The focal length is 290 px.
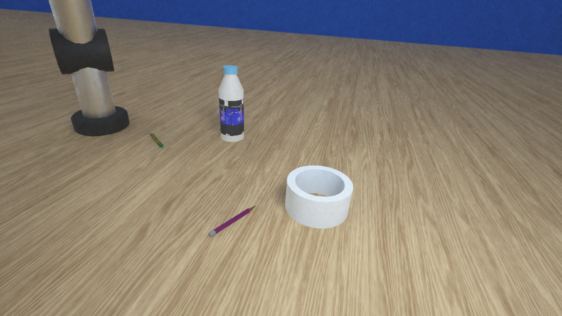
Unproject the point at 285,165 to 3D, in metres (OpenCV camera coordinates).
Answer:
(0.008, 0.014, 0.579)

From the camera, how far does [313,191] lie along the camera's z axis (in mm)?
498

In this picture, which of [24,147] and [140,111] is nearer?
[24,147]

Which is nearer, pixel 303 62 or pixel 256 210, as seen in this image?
pixel 256 210

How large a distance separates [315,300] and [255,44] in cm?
203.7

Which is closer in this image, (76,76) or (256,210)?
(256,210)

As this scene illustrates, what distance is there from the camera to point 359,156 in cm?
62.9

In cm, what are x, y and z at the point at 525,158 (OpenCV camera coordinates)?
(56.2, 0.1, 66.5)

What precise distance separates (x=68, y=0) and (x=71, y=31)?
0.05 m

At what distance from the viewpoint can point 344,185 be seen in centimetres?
44.6

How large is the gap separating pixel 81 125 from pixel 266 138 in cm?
40.7

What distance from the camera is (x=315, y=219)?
41.5cm

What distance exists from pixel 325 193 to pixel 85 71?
549mm

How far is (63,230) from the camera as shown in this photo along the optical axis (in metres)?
0.39

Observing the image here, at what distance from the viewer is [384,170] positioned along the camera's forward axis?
580 mm

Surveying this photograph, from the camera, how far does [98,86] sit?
2.051 ft

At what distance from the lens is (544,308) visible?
327mm
